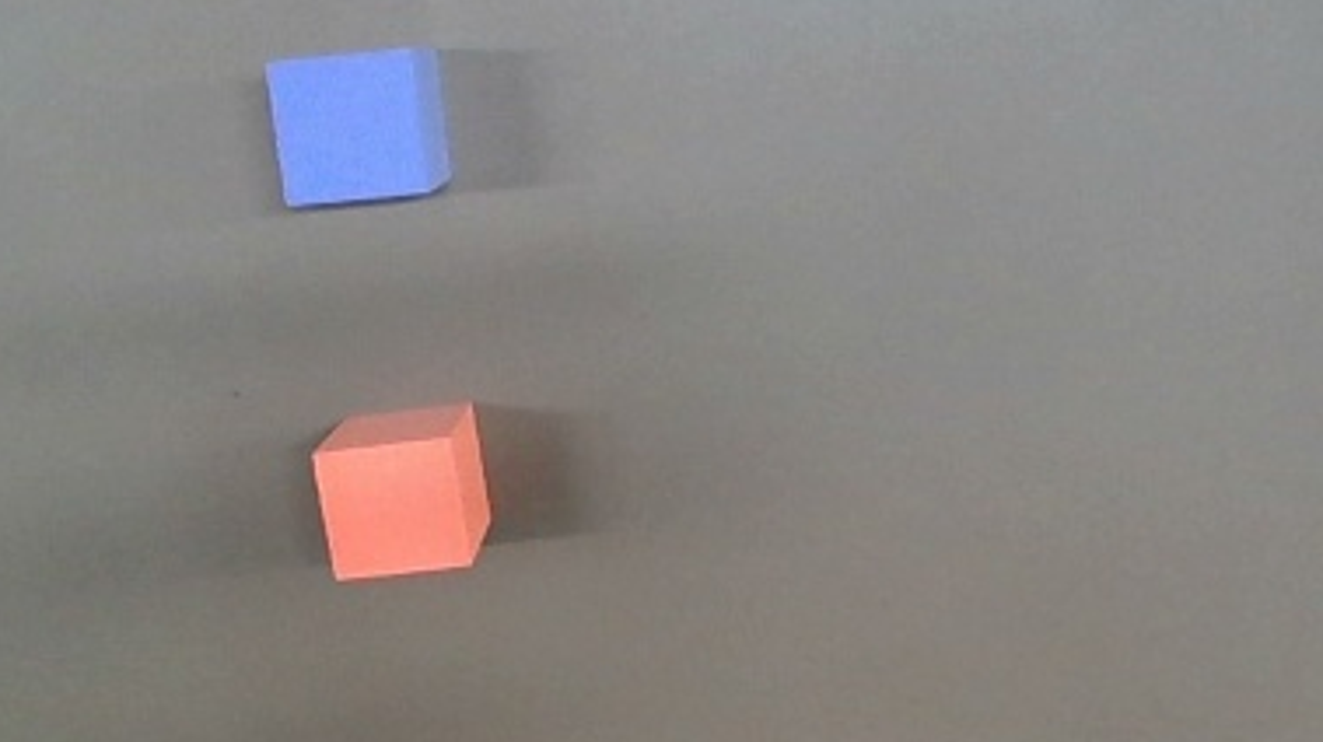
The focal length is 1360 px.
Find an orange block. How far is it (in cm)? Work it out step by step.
Position in the image: (397, 495)
Edge pixels: (320, 505), (483, 482)
Size in pixels = √((483 − 320)² + (505 − 482)²) = 165 px
Actual size ≈ 7.1 cm
Depth = focal length × actual size ÷ size in pixels = 1360 × 7.1 ÷ 165 = 58.5 cm
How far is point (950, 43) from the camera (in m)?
0.609
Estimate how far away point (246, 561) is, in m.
0.656
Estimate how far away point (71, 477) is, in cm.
64.5
